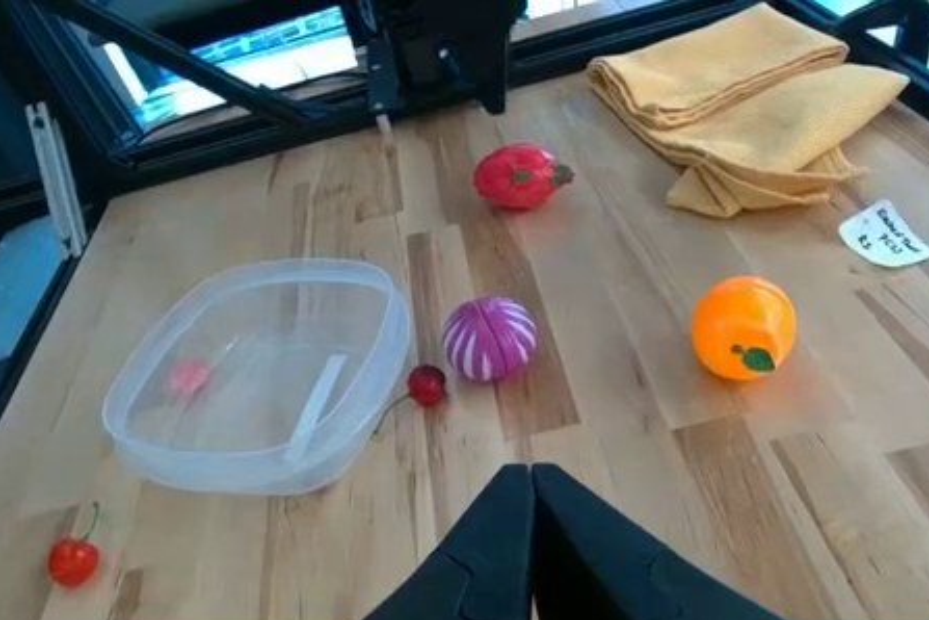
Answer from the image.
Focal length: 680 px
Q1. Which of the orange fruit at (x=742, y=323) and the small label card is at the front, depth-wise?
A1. orange fruit

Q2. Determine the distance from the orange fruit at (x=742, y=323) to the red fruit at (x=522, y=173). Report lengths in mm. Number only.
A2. 233

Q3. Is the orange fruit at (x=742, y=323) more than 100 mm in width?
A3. nope

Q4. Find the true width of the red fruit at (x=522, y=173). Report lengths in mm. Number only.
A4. 58

